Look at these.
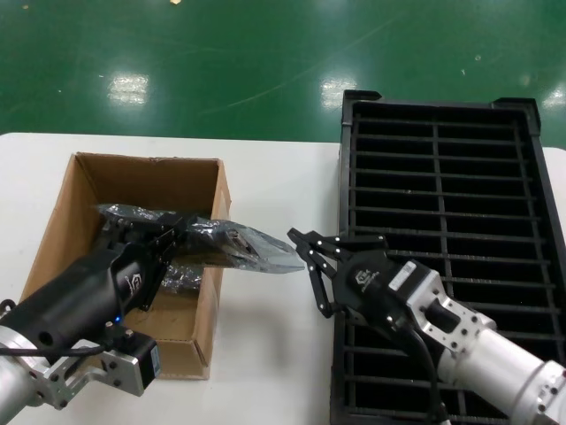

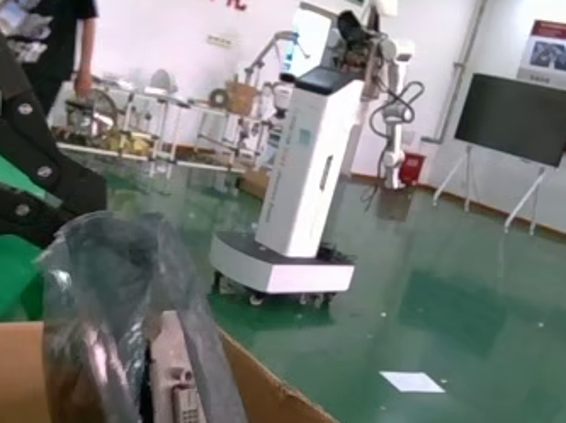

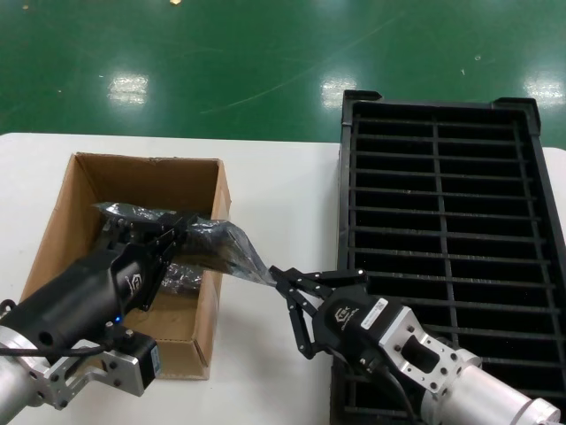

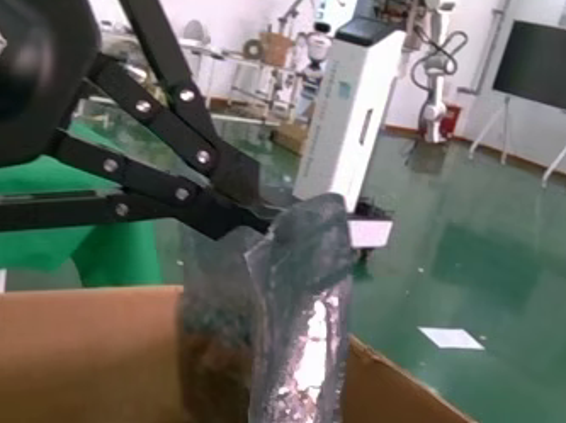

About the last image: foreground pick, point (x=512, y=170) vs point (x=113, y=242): point (x=113, y=242)
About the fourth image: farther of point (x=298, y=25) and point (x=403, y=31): point (x=298, y=25)
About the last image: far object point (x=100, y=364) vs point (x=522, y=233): point (x=522, y=233)
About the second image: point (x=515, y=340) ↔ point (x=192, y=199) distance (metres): 2.7
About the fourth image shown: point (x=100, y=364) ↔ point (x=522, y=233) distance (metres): 4.7
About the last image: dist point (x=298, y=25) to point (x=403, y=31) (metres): 3.4
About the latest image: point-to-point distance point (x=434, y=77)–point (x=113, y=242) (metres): 2.2
